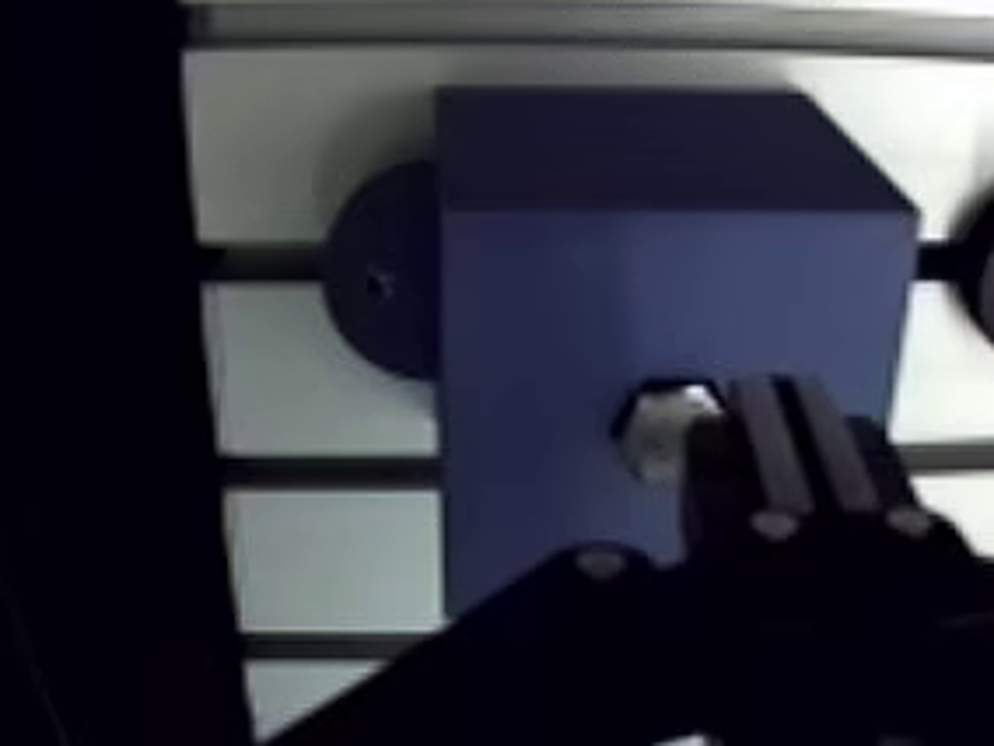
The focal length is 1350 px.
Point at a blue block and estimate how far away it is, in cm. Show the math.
Location: (677, 232)
Edge pixels: (442, 350), (897, 350)
Size in pixels = 897 - 442 = 455 px
Actual size ≈ 7.3 cm
Depth = focal length · actual size / size in pixels = 1350 · 7.3 / 455 = 21.7 cm
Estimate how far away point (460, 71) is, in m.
0.26
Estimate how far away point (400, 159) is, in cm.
26.7
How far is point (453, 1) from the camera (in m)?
0.26
